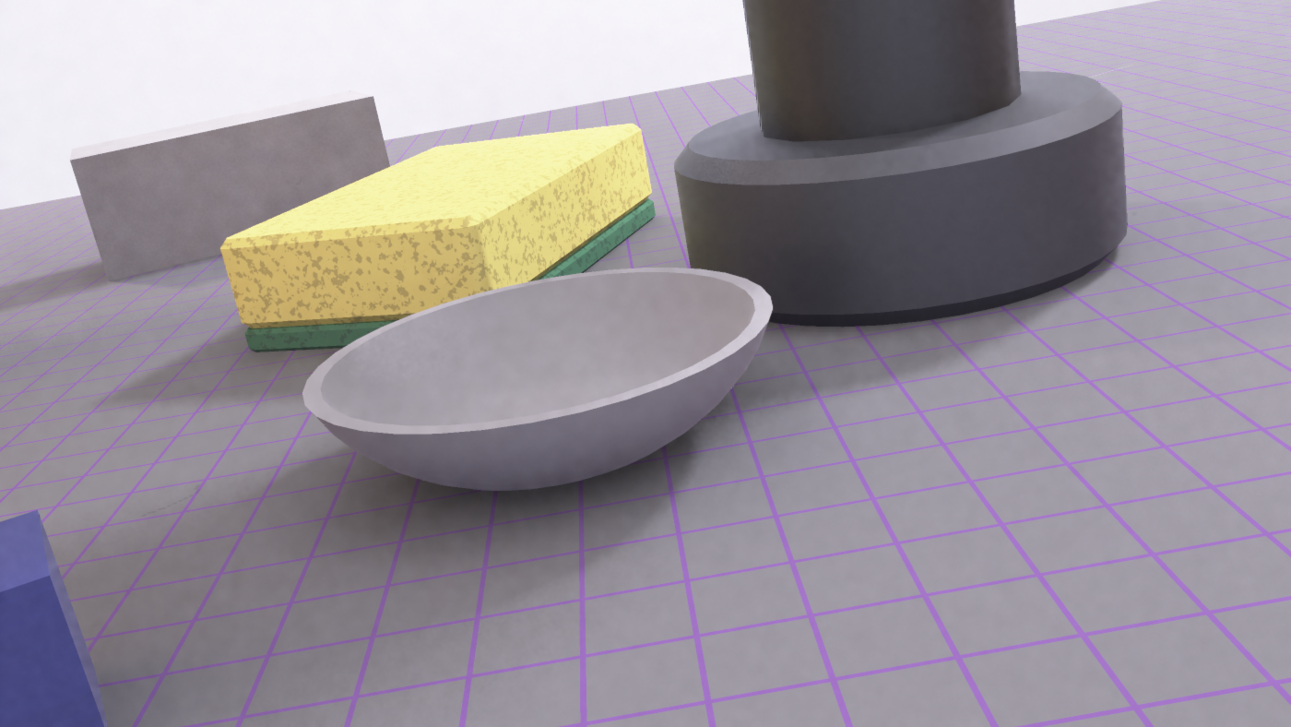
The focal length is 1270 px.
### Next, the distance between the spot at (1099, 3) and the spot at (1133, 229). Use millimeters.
3263mm

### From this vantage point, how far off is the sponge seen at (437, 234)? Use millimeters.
286mm

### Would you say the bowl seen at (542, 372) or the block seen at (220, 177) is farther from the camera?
the block

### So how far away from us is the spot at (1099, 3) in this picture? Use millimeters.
3246mm

